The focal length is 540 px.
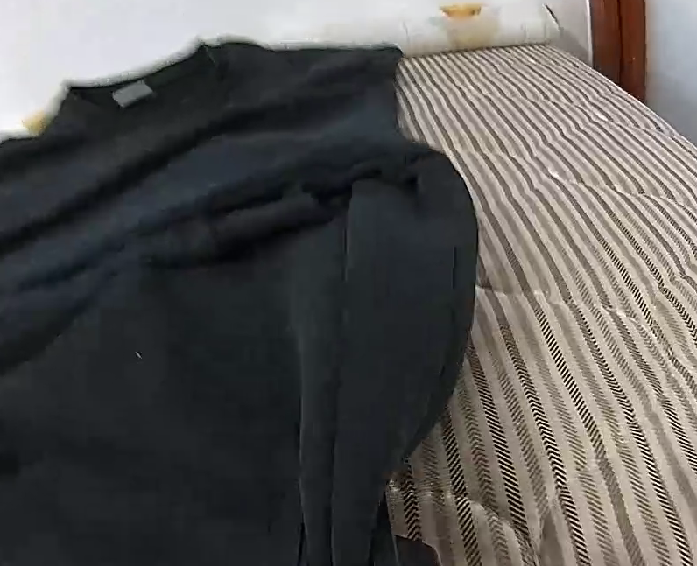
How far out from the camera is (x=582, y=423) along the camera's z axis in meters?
0.180

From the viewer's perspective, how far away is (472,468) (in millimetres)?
175

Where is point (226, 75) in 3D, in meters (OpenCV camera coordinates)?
(-0.108, -0.191, 0.458)

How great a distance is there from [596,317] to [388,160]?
130 millimetres

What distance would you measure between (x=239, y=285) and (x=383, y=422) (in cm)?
11.0

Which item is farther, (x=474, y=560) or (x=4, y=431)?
(x=4, y=431)

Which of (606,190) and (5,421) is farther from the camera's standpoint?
(606,190)

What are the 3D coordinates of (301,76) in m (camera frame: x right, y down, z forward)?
(-0.040, -0.184, 0.454)

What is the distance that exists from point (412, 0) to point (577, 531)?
23.80 inches

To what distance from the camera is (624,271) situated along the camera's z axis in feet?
0.782

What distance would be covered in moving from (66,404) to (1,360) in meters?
0.066

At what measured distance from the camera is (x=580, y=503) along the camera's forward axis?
0.515 feet

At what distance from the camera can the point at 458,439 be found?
0.606 ft

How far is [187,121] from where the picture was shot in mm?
403

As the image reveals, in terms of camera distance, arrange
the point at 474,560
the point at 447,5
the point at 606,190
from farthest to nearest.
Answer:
the point at 447,5, the point at 606,190, the point at 474,560

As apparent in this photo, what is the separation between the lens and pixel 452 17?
544 mm

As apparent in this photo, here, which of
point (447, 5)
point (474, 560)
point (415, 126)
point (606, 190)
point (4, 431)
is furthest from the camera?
point (447, 5)

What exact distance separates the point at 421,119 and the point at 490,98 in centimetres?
6.4

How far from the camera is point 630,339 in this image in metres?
0.207

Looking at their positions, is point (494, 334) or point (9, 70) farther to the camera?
point (9, 70)

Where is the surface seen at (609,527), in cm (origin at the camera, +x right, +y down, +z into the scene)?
(8.7, 7.7, 14.8)

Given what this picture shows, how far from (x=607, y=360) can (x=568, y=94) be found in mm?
284

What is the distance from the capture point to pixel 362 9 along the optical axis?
1.932ft
